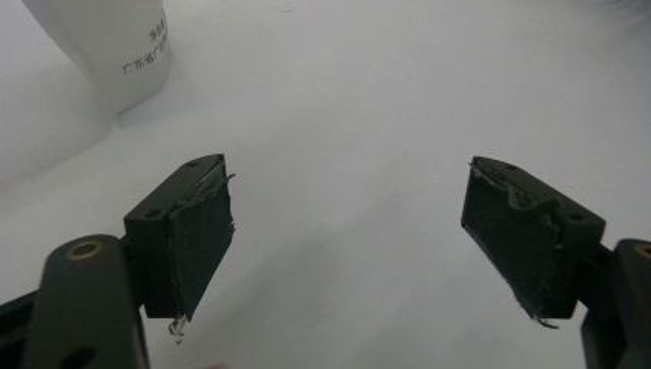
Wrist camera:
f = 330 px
Depth estimate for the point at (614,263), please. Use a full sentence. Answer: In camera coordinates, the point at (614,263) has a depth of 6.6 centimetres.
Camera distance of the point at (335,73)? Use a full sentence. Answer: Seen from the camera, the point at (335,73) lies at a depth of 20.5 centimetres.
Guess how far the point at (456,143) is from the lens. Use a full sentence. Answer: In this image, the depth of the point at (456,143) is roughly 18.0 centimetres.
Check which of the point at (264,275) and the point at (550,231) is farther from the camera. Use a full sentence. Answer: Of the point at (264,275) and the point at (550,231), the one sitting further away is the point at (264,275).
For this image, is the camera closer to the point at (244,220) or not, when compared with the point at (504,148)? Answer: yes
How far from the point at (244,220) is the point at (456,143)? Use a full sentence. Answer: A string stretched from the point at (456,143) to the point at (244,220) would measure 11.8 centimetres.
How far apart are the point at (550,231) and the point at (335,73) in real space, point to point? Use a full sentence. Answer: The straight-line distance between the point at (550,231) and the point at (335,73) is 16.0 centimetres.
Between the point at (614,263) and the point at (504,148), how far is it? Use a full sentence. Answer: The distance from the point at (504,148) to the point at (614,263) is 12.7 centimetres.
